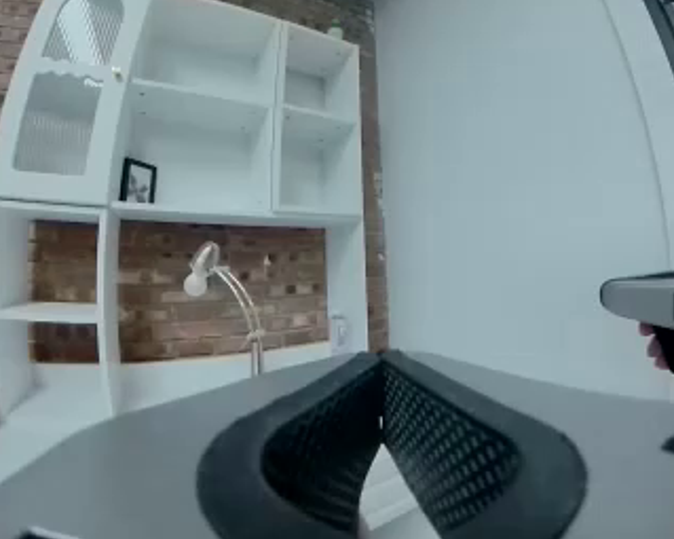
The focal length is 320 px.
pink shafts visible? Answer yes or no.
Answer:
no
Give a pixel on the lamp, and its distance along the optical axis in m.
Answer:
[203, 275], 0.672 m
